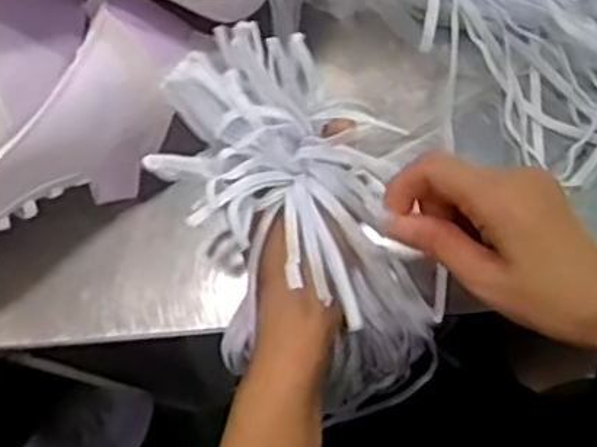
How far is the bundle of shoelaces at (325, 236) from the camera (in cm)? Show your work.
Opposite edges: (216, 28), (374, 413)
Actual size: about 22.2 cm
Size in pixels = sqrt((374 - 216)^2 + (413 - 28)^2) = 416 px
Focal length: about 840 px
Distance from the camera = focal length * actual size / size in pixels = 840 * 22.2 / 416 = 44.8 cm
